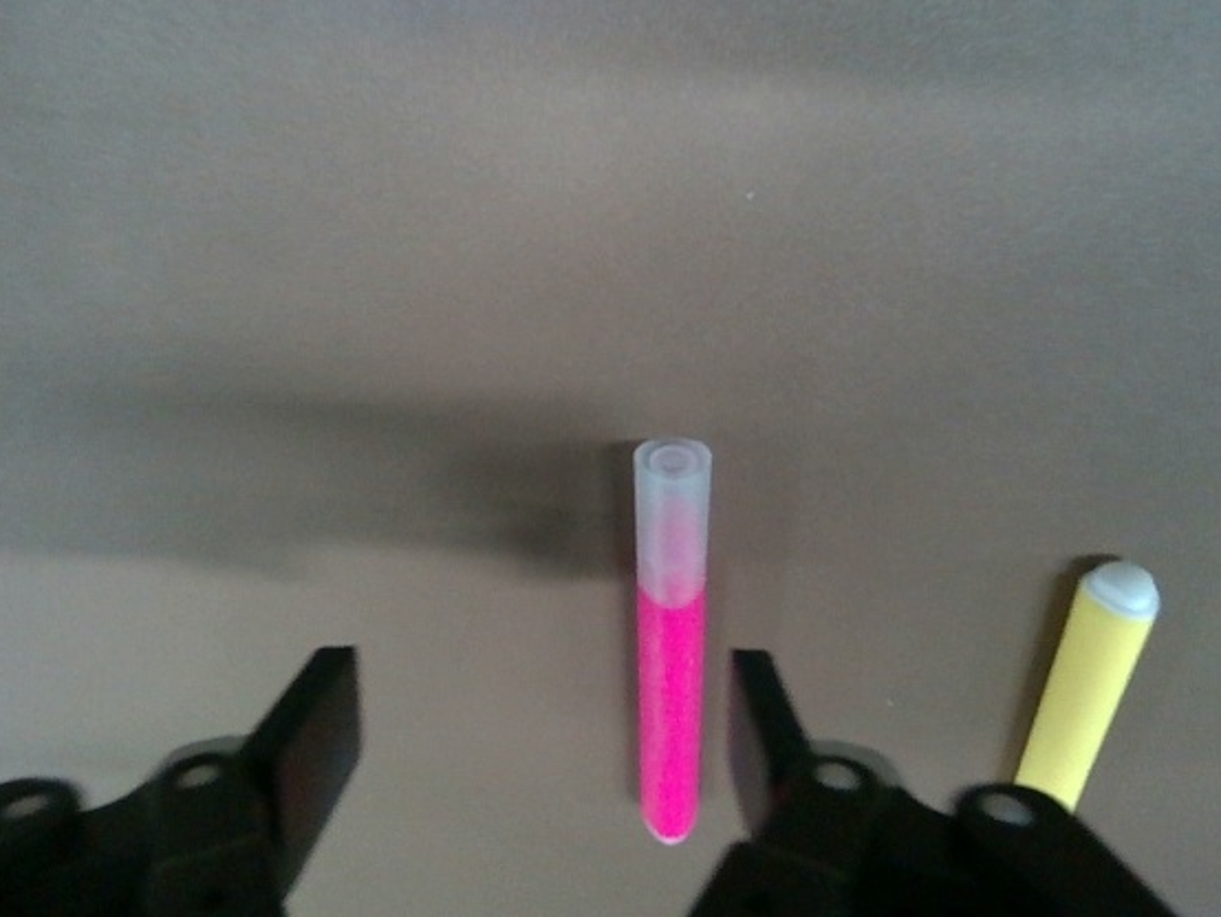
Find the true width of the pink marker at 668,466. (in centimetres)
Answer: 1.5
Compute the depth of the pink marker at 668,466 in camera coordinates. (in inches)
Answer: 6.9
